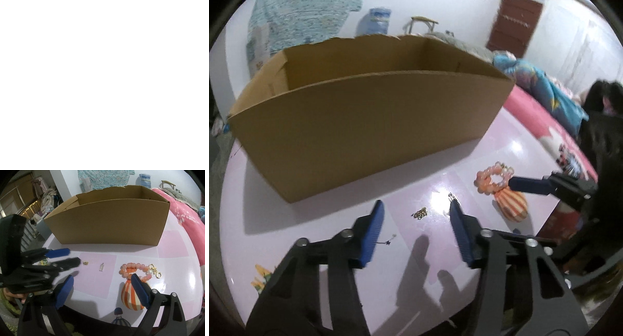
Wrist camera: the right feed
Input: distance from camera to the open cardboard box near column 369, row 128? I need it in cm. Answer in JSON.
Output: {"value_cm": 11.5}
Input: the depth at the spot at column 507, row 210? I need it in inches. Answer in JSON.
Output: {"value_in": 6.6}
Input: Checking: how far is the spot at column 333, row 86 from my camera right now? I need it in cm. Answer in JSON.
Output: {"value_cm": 7.3}
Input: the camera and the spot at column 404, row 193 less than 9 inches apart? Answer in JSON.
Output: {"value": true}
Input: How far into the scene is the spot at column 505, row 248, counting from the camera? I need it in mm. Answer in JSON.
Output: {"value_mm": 63}
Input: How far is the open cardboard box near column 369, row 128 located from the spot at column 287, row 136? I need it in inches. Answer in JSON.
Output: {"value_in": 2.4}
